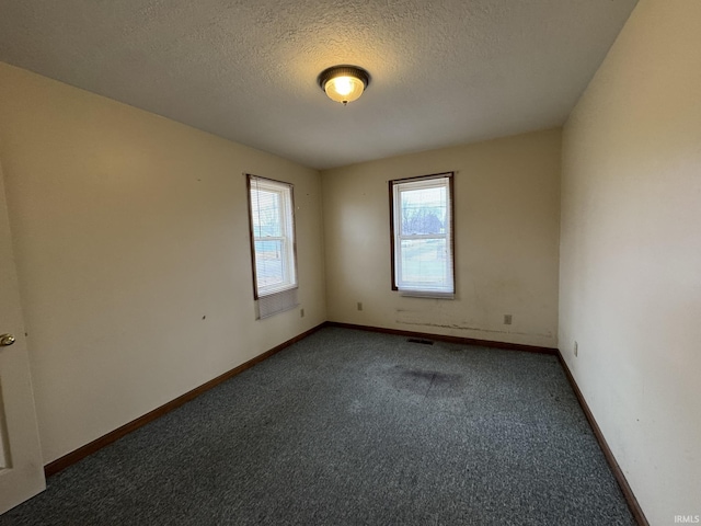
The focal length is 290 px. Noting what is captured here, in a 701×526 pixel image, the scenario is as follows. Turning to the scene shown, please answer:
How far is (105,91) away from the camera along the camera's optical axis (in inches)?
79.6

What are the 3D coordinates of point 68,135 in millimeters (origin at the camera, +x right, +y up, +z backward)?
(-1838, 832, -1917)

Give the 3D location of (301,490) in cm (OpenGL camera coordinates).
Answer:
(-27, -124, -161)

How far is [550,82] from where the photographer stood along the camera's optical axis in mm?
2113

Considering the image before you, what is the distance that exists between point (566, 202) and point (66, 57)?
3.91 metres

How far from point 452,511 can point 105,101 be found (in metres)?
3.33

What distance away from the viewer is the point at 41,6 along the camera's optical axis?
130cm

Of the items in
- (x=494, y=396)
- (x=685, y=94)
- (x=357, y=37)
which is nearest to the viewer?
(x=685, y=94)

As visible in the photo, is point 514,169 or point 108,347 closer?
point 108,347

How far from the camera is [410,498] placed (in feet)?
5.01

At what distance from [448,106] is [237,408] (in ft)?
10.1

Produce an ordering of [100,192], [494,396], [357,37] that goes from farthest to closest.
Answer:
[494,396] > [100,192] > [357,37]

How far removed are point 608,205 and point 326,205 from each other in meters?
3.32

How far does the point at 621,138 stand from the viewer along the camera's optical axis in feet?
5.18

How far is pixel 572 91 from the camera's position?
2246 mm

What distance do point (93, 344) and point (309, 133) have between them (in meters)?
2.47

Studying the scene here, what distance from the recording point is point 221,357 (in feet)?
9.66

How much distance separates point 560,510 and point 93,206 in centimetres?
326

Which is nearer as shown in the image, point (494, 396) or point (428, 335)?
point (494, 396)

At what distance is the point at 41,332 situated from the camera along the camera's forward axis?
5.85ft

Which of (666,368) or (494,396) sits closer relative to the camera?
(666,368)

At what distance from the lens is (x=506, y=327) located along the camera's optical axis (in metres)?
3.46

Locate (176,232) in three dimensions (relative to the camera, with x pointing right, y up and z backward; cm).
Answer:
(-150, 26, -255)
